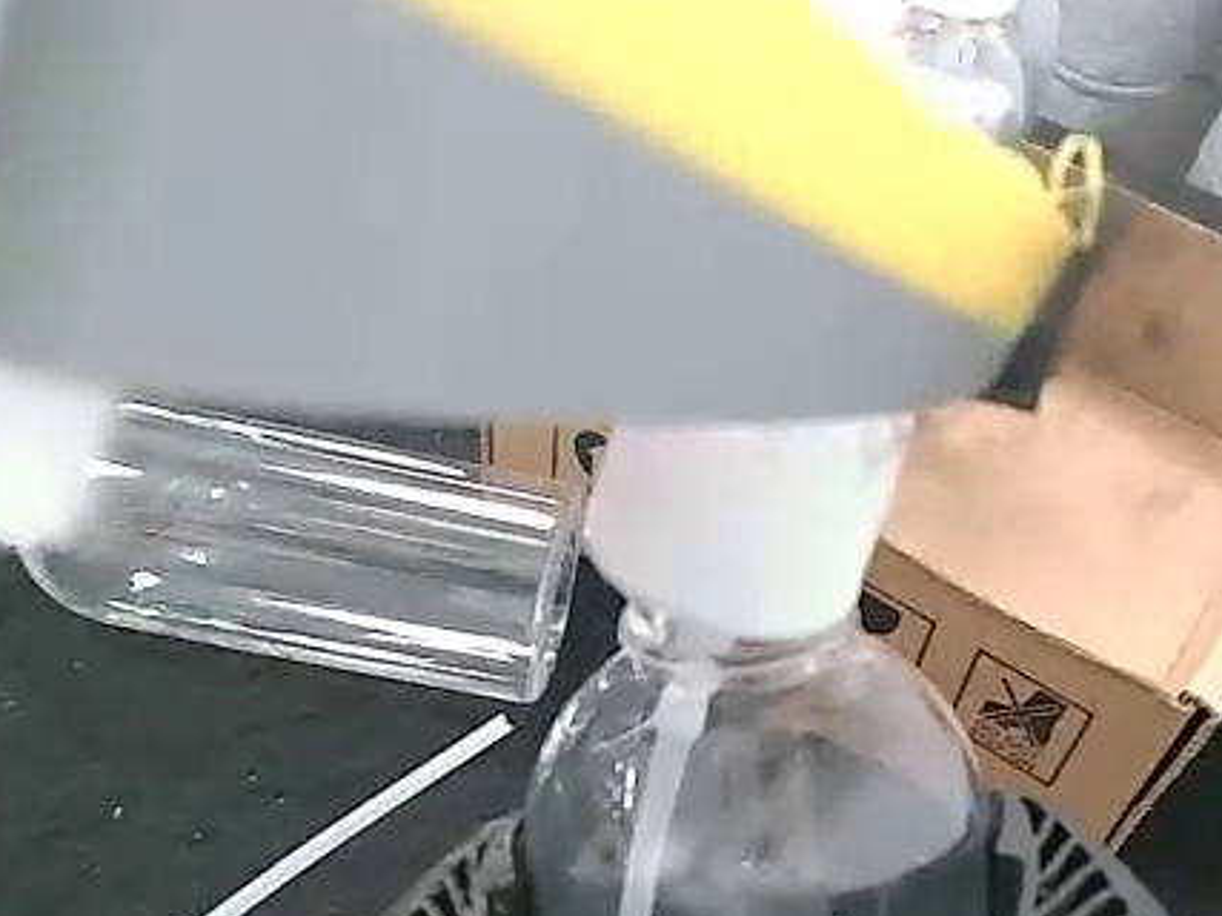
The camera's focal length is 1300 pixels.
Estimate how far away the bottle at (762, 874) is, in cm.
12.0
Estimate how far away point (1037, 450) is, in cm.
32.5
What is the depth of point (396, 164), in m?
0.052
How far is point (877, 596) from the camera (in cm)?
23.4
